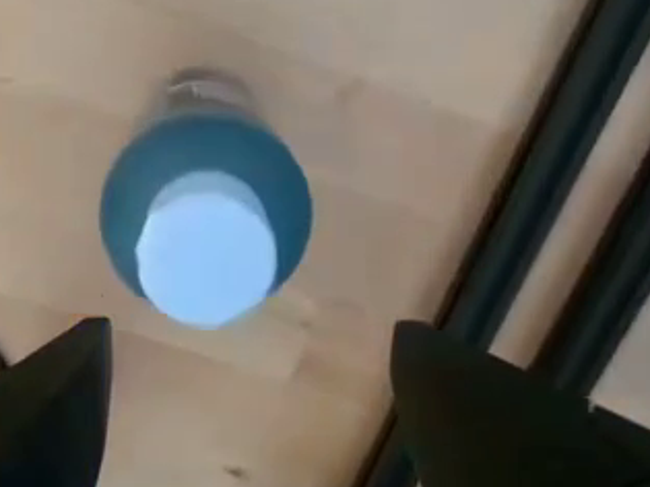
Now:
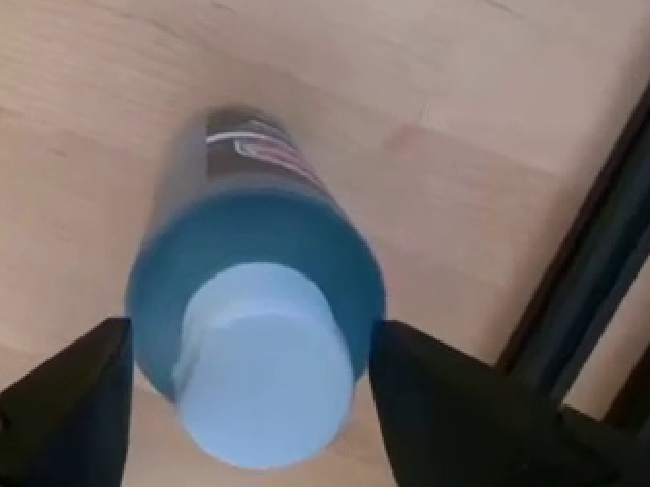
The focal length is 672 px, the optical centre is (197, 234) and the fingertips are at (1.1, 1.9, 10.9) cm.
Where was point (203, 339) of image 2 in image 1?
[159, 223]
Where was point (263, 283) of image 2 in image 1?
[208, 184]
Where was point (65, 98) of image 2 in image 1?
[46, 63]
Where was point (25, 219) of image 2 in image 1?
[14, 175]
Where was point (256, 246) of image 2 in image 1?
[204, 158]
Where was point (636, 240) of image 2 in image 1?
[559, 179]
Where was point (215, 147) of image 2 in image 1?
[176, 92]
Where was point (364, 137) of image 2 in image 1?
[316, 92]
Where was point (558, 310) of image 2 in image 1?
[493, 245]
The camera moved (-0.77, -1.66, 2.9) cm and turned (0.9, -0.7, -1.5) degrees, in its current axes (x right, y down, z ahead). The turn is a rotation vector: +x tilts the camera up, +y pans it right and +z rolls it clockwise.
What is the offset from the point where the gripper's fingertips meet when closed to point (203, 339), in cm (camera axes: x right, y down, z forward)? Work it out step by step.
In image 1: (159, 223)
Lens distortion: small
Corrected for the turn = (159, 223) rotated by (-0.9, 0.7, 1.5) degrees = (167, 233)
Disparity in y = 233 - 339 = -106 px
Pixels from centre = 233 - 234 = -1 px
Depth = (focal length · move down - pixels from centre · move ahead) / disparity = (672 · (-1.66) - (-1) · 2.9) / (-106) = (-1115.52 - (-2.9)) / (-106) = -1112.62 / (-106) = 10.5 cm
Right of the camera = (x - centre x) · depth / focal length = (203 - 197) · 10.5 / 672 = 0.1 cm
Down from the camera = (y - centre y) · depth / focal length = (339 - 234) · 10.5 / 672 = 1.6 cm
Offset = (right, down, depth) - fingertips = (0.1, 1.6, 10.5) - (1.1, 1.9, 10.9) = (-1.0, -0.3, -0.4) cm
Between the fingers? yes
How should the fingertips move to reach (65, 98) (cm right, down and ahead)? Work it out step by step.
In image 1: (46, 63)
Lens distortion: small
Corrected for the turn = (46, 63) rotated by (-0.9, 0.7, 1.5) degrees = (60, 71)
Disparity in y = 71 - 98 = -27 px
Pixels from centre = 71 - 234 = -163 px
Depth = (focal length · move down - pixels from centre · move ahead) / disparity = (672 · (-1.66) - (-163) · 2.9) / (-27) = (-1115.52 - (-472.7)) / (-27) = -642.82 / (-27) = 23.8 cm
Right of the camera = (x - centre x) · depth / focal length = (65 - 197) · 23.8 / 672 = -4.7 cm
Down from the camera = (y - centre y) · depth / focal length = (98 - 234) · 23.8 / 672 = -4.8 cm
Offset = (right, down, depth) - fingertips = (-4.7, -4.8, 23.8) - (1.1, 1.9, 10.9) = (-5.8, -6.7, 12.9) cm
Between the fingers? no
